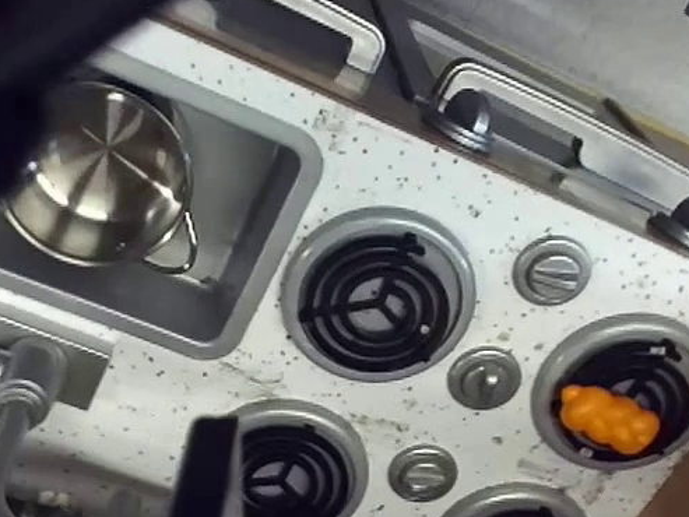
Less than 100 cm between the lens and point (x=568, y=166)? -> Yes.
How far is point (x=625, y=331) from where the picture was taken? Roughly is fine. Reply in plain English. -> The camera depth at point (x=625, y=331) is 73 cm.
Please tell me the depth of point (x=429, y=232) as seen from the camera. Roughly is fine. Reply in plain English. -> The z-distance from the camera to point (x=429, y=232) is 69 cm.
How far does point (x=664, y=330) lie from the point of view of this shot? Roughly is fine. Reply in plain English. -> The camera is separated from point (x=664, y=330) by 73 cm.
what's the real distance point (x=664, y=330) to point (x=380, y=266)
Roughly is fine. Reply in plain English. -> The Euclidean distance from point (x=664, y=330) to point (x=380, y=266) measures 21 cm.
